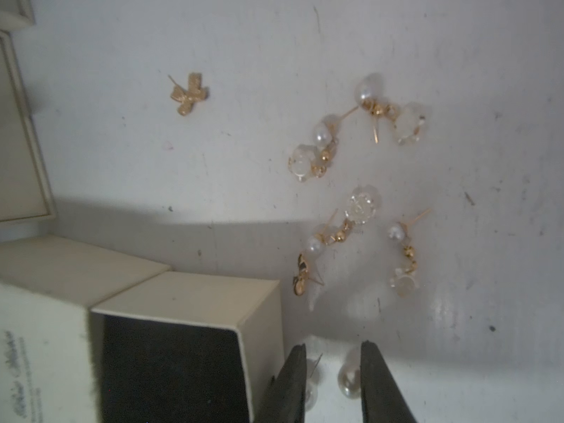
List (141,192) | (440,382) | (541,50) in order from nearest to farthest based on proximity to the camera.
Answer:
(541,50)
(440,382)
(141,192)

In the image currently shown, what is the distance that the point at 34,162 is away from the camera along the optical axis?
0.130 meters

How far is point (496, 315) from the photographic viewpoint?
79mm

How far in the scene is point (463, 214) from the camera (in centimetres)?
7.9

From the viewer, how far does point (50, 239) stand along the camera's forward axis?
134 mm

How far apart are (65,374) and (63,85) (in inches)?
4.43

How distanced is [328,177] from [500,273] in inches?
2.82

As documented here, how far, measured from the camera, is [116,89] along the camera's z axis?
0.113 metres

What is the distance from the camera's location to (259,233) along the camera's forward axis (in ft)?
0.338

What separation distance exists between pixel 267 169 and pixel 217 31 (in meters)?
0.052

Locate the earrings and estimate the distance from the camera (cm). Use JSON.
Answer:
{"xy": [320, 136], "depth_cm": 9.0}

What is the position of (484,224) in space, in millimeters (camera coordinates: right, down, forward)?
(73, 4, 77)

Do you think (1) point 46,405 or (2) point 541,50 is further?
(1) point 46,405

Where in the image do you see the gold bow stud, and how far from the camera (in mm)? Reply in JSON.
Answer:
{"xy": [189, 93], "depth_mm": 104}

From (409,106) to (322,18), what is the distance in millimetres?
43

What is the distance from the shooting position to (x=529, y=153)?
0.232 feet

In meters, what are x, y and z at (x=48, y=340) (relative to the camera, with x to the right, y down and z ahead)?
(-0.082, 0.043, 0.094)

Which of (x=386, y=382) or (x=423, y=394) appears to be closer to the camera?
(x=386, y=382)

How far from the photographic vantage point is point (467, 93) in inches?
2.92
